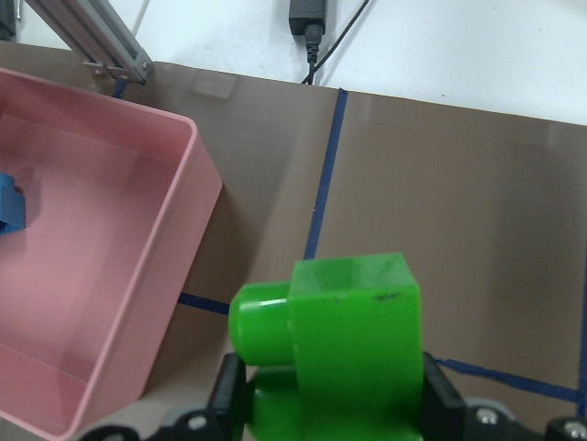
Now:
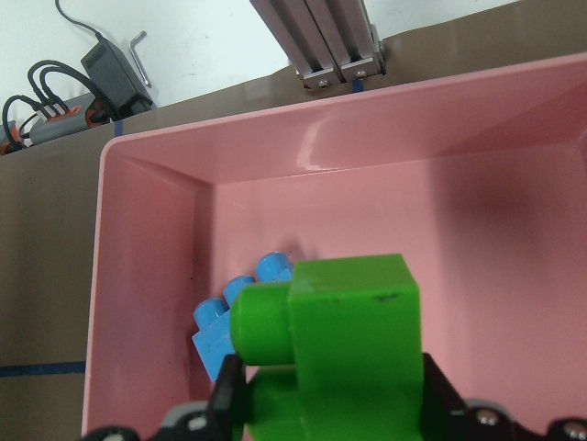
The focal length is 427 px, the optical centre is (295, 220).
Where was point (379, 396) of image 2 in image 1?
moved
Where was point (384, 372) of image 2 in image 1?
moved
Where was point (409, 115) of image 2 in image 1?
[94, 111]
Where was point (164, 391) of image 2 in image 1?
out of view
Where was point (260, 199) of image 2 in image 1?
[25, 136]
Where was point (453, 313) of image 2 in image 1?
[100, 257]
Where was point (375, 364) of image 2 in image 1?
moved
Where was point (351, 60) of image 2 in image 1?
[115, 65]
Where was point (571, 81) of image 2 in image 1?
[171, 127]
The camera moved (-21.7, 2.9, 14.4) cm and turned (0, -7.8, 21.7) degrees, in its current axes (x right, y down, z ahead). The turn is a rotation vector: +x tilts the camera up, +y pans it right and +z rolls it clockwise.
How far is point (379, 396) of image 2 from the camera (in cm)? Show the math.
Match in image 1: it moved, so can't triangulate
Estimated depth ≈ 13.1 cm
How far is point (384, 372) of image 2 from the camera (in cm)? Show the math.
Match in image 1: it moved, so can't triangulate
Estimated depth ≈ 12.8 cm
